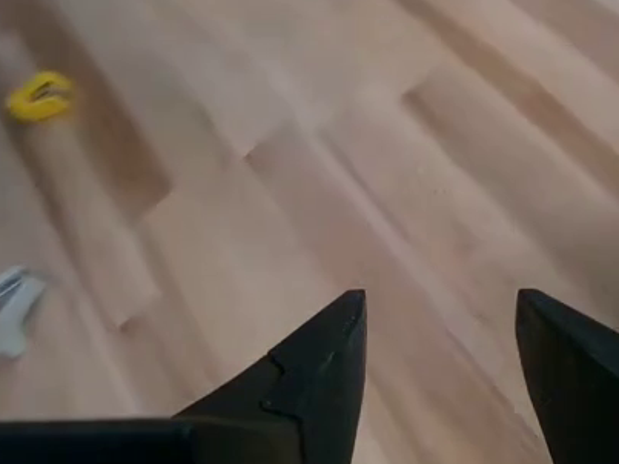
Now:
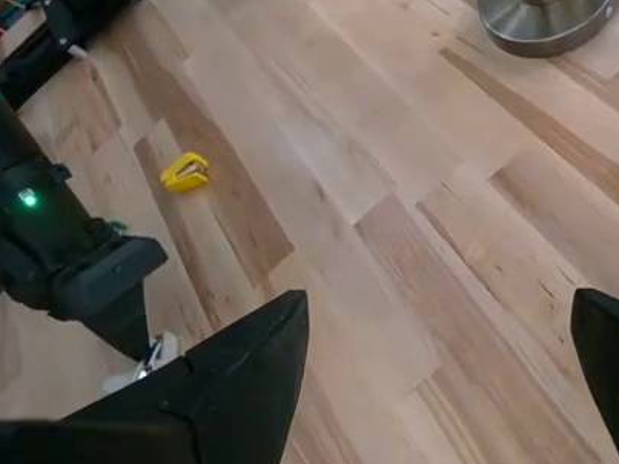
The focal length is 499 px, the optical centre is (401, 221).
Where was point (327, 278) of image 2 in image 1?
[215, 217]
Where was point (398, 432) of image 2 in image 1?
hidden
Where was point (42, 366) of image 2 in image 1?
out of view
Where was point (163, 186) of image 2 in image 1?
[13, 113]
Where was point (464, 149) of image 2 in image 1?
[372, 67]
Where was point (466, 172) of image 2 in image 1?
[373, 94]
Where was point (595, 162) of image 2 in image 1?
[516, 81]
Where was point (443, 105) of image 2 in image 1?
[348, 15]
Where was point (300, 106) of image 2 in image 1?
[182, 17]
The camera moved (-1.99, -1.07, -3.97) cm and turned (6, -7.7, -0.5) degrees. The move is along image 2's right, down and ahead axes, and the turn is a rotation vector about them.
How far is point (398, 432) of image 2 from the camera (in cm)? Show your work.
Match in image 1: hidden, so can't triangulate
Depth by eye ~ 29.1 cm
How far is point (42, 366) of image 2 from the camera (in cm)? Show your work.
Match in image 1: out of view, so can't triangulate
Depth by eye ~ 42.9 cm
